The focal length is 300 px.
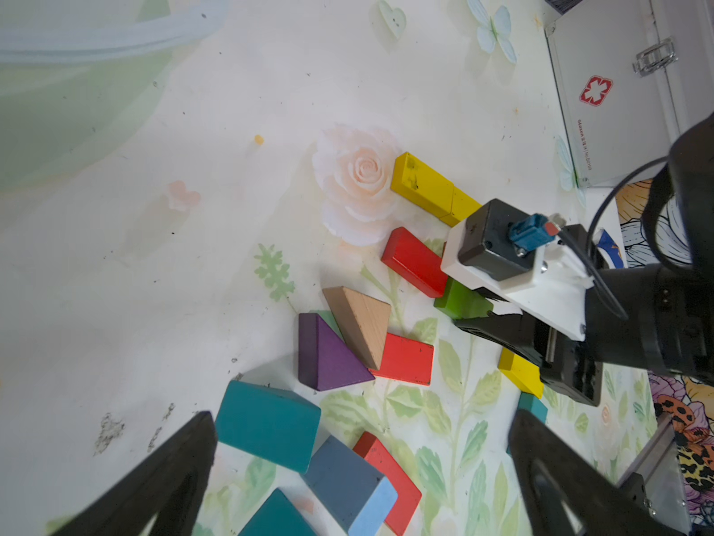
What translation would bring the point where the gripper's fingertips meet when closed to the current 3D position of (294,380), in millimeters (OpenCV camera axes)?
(-43, 20, 100)

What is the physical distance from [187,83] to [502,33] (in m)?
0.417

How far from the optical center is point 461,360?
28.0cm

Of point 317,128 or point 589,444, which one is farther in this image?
point 589,444

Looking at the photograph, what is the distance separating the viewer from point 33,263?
5.54 inches

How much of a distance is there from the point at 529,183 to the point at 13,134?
46.0 cm

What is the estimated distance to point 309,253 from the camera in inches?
8.35

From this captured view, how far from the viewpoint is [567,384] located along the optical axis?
18.3 centimetres

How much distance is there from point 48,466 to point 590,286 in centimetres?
29.5

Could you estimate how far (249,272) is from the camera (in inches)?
7.46

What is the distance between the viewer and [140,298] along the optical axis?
16.0 cm

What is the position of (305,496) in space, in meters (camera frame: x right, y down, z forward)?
(-0.032, 0.133, 0.193)

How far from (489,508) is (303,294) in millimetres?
256

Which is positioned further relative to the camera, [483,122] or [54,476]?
[483,122]

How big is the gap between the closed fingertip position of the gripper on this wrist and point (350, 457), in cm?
9.9

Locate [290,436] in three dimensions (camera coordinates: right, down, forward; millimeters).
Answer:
(-35, 82, 160)

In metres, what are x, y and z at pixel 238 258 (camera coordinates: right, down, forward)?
(-0.073, -0.006, 0.187)

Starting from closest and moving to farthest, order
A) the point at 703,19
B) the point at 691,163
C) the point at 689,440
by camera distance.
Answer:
the point at 691,163 → the point at 703,19 → the point at 689,440

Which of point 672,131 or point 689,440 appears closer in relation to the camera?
point 672,131

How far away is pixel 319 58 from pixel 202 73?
9.2 centimetres

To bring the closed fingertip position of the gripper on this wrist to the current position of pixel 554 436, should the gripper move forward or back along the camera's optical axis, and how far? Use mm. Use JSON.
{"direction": "back", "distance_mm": 18}

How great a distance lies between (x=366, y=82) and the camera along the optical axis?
258mm

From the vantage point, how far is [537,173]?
39.8 cm

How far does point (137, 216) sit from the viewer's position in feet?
0.534

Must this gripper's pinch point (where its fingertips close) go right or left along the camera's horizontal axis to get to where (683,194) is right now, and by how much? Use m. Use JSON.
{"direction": "right", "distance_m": 0.129}

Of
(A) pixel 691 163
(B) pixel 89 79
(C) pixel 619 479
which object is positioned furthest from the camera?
(C) pixel 619 479
